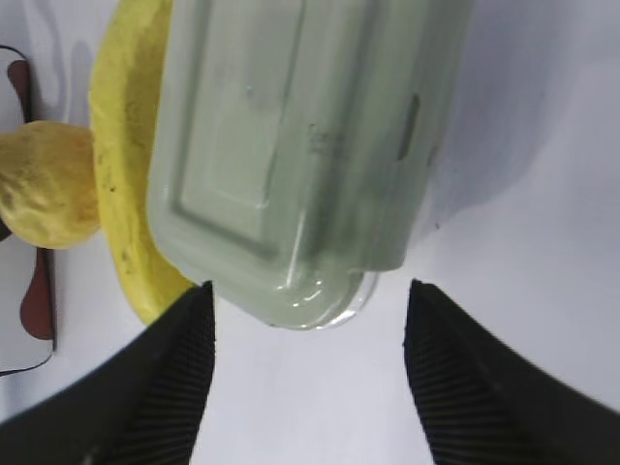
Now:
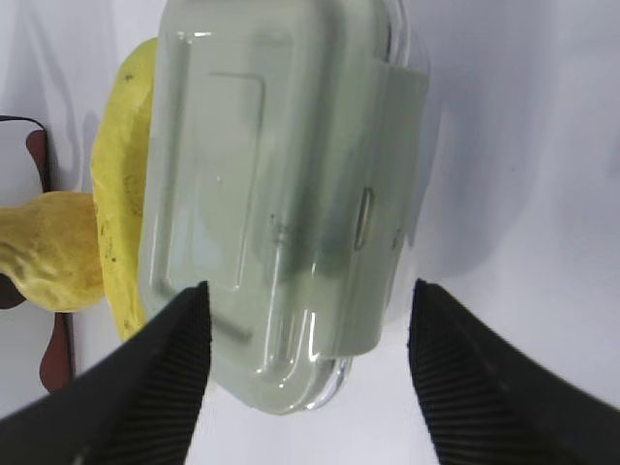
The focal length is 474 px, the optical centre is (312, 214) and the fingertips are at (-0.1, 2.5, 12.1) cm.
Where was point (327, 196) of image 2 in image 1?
[372, 103]
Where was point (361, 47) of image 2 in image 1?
out of view
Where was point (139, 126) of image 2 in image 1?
[143, 48]
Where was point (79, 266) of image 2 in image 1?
[72, 198]
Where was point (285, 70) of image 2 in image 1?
out of view
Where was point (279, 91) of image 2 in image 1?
out of view
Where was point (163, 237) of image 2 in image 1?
[180, 155]
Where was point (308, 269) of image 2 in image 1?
[346, 180]
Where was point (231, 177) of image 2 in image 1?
[263, 86]
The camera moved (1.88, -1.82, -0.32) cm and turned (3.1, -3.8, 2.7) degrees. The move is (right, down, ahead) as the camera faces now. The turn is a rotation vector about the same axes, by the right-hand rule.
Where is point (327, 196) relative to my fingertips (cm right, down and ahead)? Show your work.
Match in image 1: (372, 103)
Lens distortion: small
With the camera's turn undone = (372, 103) rotated by (-3.1, 3.8, -2.7) degrees = (399, 125)
Parallax in x = 399 - 327 = 72 px
Pixels from centre = 399 - 312 = 87 px
Depth = (focal length · move right - pixels from centre · move ahead) / parallax = (474 · 1.88 - 87 · (-0.32)) / 72 = (891.12 - (-27.84)) / 72 = 918.96 / 72 = 12.8 cm
Right of the camera = (x - centre x) · depth / focal length = (327 - 312) · 12.8 / 474 = 0.4 cm
Down from the camera = (y - centre y) · depth / focal length = (196 - 214) · 12.8 / 474 = -0.5 cm
From the fingertips = (right, down, depth) - fingertips = (0.4, -0.5, 12.8) - (-0.1, 2.5, 12.1) = (0.5, -3.0, 0.7) cm
Is that point where the fingertips would close? no
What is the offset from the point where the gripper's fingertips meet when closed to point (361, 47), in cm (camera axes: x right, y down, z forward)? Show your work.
Match in image 1: out of view, so can't triangulate
Estimated depth ≈ 12.3 cm
Right of the camera = (x - centre x) · depth / focal length = (361 - 312) · 12.3 / 474 = 1.3 cm
Down from the camera = (y - centre y) · depth / focal length = (47 - 214) · 12.3 / 474 = -4.3 cm
From the fingertips = (right, down, depth) - fingertips = (1.3, -4.3, 12.3) - (-0.1, 2.5, 12.1) = (1.4, -6.8, 0.2) cm
Is that point where the fingertips would close? no
